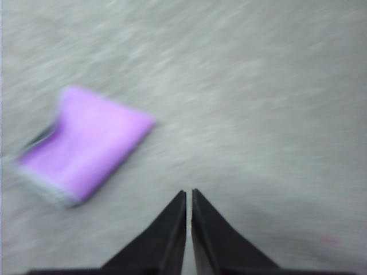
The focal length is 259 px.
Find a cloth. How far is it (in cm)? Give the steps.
Location: (86, 146)
Endpoints: (37, 189), (114, 101)
Apparent size = sqrt((114 - 37)^2 + (189 - 101)^2) = 117 px
Physical size: about 13.4 cm
Distance = focal length * physical size / apparent size = 259 * 13.4 / 117 = 29.7 cm
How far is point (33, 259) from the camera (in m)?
0.243
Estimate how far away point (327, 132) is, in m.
0.281
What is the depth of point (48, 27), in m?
0.531
